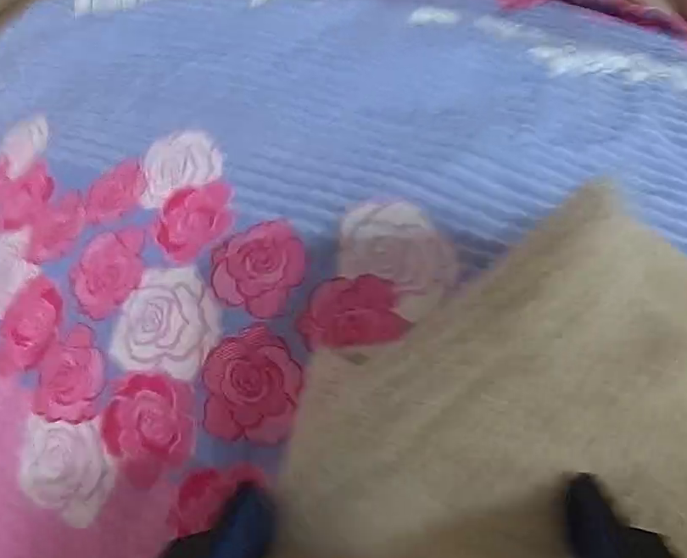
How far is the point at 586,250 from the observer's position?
0.134 meters

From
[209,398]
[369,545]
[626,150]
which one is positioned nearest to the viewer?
[369,545]

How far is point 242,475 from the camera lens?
133 millimetres

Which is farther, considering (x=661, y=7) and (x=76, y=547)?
(x=661, y=7)

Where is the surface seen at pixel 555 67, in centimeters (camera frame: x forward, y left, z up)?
(21.0, -9.2, 9.9)

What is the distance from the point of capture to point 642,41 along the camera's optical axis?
225 mm

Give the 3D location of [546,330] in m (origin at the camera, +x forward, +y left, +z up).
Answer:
(0.126, -0.052, -0.012)

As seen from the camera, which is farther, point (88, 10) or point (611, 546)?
point (88, 10)

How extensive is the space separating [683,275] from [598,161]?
0.216 ft

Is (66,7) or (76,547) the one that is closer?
(76,547)

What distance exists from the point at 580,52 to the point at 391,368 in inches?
7.34

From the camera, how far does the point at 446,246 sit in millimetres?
164

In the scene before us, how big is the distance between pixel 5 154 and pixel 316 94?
0.159 m

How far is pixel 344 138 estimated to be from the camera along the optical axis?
191 mm

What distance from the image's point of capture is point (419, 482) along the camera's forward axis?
0.114 metres

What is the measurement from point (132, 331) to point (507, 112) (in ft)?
0.526

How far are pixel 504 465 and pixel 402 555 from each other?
0.032 meters

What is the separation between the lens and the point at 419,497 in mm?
113

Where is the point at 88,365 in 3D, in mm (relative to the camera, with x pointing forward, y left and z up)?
(154, 84, -25)

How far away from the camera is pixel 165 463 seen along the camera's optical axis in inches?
5.36

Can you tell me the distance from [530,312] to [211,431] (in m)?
0.094

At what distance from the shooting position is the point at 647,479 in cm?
10.3

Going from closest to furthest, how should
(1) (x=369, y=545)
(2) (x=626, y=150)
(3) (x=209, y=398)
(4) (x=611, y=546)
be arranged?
(4) (x=611, y=546) → (1) (x=369, y=545) → (3) (x=209, y=398) → (2) (x=626, y=150)
